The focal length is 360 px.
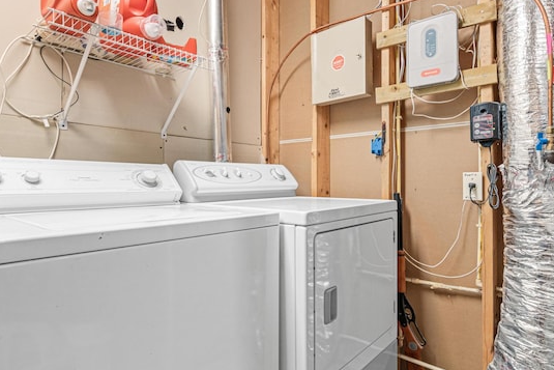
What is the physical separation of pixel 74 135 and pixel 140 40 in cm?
55

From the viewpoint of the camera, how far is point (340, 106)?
7.58 ft

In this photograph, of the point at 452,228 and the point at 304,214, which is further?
the point at 452,228

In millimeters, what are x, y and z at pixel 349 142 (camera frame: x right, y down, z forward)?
(461, -271, 2259)

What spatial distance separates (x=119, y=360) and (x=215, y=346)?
27 cm

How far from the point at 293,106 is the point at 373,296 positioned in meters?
1.49

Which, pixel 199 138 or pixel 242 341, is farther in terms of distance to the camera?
pixel 199 138

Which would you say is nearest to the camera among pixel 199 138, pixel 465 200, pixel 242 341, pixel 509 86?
pixel 242 341

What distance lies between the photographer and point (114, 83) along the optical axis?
72.2 inches

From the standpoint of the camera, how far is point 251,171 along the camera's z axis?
2002 millimetres

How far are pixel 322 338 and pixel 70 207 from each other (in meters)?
0.99

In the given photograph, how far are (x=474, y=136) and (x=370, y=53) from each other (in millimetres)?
804

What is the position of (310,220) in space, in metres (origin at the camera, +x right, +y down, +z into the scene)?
(0.11, 0.11, 1.17)

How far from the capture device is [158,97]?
2.01 m

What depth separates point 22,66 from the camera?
1.55m

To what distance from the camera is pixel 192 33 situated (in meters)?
2.15

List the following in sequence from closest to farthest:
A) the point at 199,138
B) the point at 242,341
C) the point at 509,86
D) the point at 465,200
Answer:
the point at 242,341
the point at 509,86
the point at 465,200
the point at 199,138

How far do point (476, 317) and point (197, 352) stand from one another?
146 centimetres

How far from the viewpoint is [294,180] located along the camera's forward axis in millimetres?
2228

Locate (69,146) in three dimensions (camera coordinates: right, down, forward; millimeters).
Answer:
(-966, -180, 1672)

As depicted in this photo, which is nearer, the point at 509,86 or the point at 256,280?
the point at 256,280

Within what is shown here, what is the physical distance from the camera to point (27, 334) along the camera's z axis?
0.68m

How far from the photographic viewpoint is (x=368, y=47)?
2052 millimetres
